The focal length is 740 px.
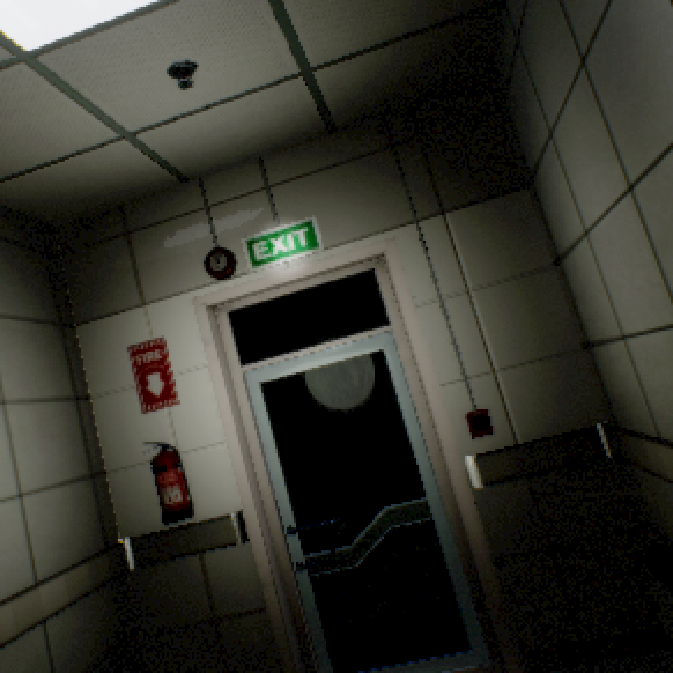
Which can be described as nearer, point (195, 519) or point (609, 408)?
point (609, 408)

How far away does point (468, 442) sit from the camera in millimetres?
4443

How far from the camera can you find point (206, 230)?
15.5 feet

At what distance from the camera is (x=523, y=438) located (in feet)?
14.5

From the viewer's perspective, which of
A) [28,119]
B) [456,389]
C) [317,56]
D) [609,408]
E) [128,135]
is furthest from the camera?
[456,389]

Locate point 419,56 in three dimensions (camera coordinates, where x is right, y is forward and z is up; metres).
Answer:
(0.43, 3.86, 1.49)

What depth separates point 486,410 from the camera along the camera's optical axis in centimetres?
440

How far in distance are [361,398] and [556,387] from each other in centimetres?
113

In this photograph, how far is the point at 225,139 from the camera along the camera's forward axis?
4205mm

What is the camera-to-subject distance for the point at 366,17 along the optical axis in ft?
10.8

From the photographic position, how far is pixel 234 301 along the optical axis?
15.7ft

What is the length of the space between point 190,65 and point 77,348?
228 cm

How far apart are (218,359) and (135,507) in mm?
1078

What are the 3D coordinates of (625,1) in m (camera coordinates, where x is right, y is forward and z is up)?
(0.81, 2.12, 0.96)

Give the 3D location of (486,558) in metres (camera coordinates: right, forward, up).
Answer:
(0.81, 4.38, -1.22)

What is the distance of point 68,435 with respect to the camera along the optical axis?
436 cm

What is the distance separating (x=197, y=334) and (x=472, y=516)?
6.45 ft

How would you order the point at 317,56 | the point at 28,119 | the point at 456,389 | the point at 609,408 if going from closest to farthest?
the point at 28,119 < the point at 317,56 < the point at 609,408 < the point at 456,389

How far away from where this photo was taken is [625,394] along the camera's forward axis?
3.71 metres

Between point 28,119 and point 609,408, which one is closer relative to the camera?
point 28,119

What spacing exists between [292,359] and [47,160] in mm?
1927

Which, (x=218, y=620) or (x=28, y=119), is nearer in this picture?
(x=28, y=119)

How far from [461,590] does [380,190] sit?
242 cm
